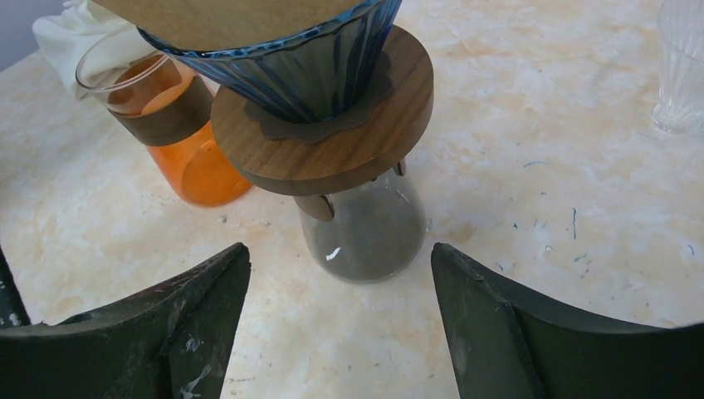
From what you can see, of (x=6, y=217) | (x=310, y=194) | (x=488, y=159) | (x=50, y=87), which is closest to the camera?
(x=310, y=194)

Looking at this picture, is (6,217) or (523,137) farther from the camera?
(6,217)

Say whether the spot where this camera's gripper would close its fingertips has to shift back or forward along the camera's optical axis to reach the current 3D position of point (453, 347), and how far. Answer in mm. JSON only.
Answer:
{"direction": "back", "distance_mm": 26}

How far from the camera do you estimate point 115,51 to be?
43.9 centimetres

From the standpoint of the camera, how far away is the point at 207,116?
266mm

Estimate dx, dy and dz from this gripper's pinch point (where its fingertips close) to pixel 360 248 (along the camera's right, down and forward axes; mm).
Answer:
(10, 15, 121)

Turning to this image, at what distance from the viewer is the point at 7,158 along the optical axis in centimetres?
41.7

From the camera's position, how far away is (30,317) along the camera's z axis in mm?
293

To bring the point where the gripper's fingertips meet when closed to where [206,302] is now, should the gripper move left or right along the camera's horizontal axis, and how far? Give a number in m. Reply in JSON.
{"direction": "left", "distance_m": 0.038}

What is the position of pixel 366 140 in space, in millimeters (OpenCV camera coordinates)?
(5, -24, 137)

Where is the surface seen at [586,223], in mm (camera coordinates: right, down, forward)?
(162, 15, 247)

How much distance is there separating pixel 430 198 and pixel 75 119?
0.438 m

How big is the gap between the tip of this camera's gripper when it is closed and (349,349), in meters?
0.113

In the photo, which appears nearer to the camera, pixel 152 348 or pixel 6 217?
pixel 152 348

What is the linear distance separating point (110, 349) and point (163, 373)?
2.2 cm

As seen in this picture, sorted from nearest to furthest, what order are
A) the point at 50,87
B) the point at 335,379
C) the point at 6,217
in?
the point at 335,379 < the point at 6,217 < the point at 50,87

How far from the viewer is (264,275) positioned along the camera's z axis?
0.896 feet

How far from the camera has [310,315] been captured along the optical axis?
25.0cm

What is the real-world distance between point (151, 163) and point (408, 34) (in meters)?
0.309

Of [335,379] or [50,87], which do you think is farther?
[50,87]

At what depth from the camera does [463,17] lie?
0.392 metres

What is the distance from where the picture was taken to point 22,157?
0.413 meters

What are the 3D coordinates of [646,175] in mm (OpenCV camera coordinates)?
(212, -19, 256)

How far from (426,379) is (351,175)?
0.149 m

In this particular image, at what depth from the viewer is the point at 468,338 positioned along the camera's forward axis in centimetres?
10.9

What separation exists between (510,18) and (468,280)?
370 millimetres
